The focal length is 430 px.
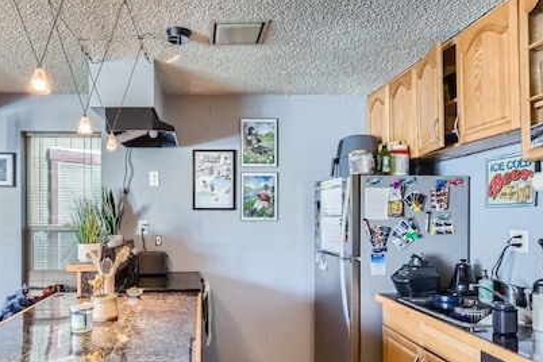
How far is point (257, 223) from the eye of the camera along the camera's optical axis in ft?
11.6

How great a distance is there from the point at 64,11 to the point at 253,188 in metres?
1.93

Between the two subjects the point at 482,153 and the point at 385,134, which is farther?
the point at 385,134

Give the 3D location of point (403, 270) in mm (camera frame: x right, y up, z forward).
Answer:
(753, -531, 2609)

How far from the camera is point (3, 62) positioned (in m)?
2.71

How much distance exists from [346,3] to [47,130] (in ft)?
8.43

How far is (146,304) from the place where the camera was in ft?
7.05

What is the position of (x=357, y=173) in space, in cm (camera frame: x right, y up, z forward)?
(53, 4, 290)

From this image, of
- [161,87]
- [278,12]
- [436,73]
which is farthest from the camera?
[161,87]

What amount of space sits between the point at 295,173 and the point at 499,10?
1.76 meters

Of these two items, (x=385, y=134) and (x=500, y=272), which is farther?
(x=385, y=134)

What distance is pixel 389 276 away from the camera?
277 cm

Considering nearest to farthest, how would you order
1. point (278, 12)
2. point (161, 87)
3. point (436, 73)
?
point (278, 12) < point (436, 73) < point (161, 87)

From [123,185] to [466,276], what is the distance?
2.48 metres

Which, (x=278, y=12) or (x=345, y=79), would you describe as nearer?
(x=278, y=12)

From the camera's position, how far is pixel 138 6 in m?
2.07

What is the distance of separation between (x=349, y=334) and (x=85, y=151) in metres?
2.55

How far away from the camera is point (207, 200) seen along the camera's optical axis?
137 inches

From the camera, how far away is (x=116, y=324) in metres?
1.72

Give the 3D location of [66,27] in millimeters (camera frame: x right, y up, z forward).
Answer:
(-1094, 816, 2247)

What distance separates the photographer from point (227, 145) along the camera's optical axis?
357cm

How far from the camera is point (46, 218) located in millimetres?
3456

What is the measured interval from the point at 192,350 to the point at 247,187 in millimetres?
2197
